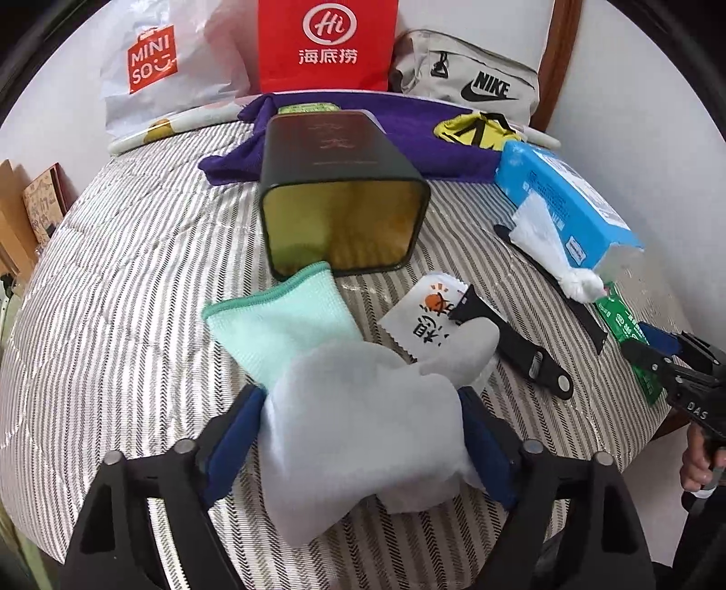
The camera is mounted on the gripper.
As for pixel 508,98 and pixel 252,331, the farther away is pixel 508,98.
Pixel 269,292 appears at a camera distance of 0.137 metres.
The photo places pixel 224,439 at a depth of 0.074 metres.
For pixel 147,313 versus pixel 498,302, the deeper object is pixel 498,302.
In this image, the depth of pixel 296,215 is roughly 0.118 metres.
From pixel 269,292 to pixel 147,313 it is 0.081 metres.
